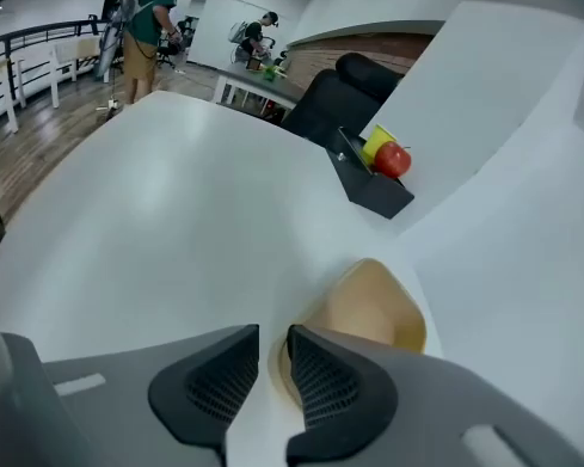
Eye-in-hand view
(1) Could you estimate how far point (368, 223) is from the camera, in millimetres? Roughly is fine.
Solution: 379 mm.
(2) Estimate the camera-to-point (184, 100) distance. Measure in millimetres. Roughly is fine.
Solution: 338 mm.
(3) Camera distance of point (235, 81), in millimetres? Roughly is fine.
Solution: 858 mm.
